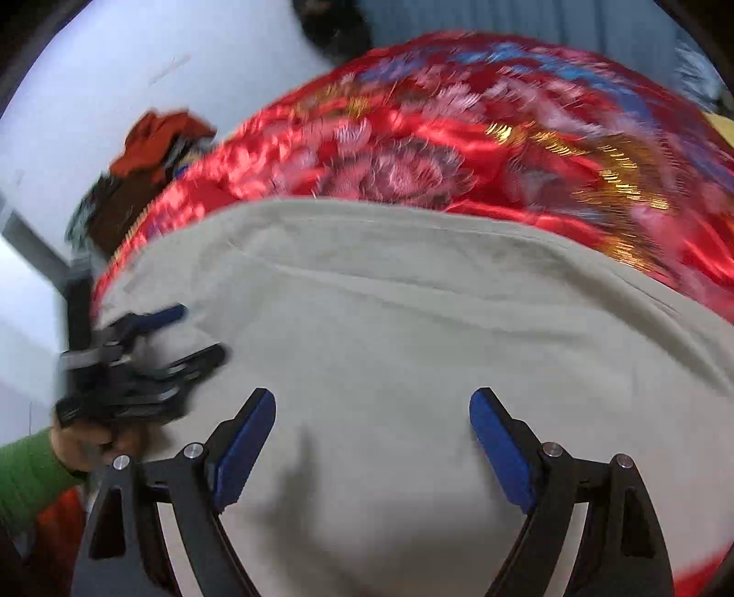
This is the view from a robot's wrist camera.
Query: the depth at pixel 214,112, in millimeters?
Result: 1299 millimeters
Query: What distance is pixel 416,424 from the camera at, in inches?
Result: 5.3 inches
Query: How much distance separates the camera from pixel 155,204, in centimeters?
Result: 47.7 centimeters
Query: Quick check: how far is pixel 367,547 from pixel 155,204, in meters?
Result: 0.724 meters
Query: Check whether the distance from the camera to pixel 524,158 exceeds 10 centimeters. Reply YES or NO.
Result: YES
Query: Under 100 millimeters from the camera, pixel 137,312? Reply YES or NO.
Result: NO
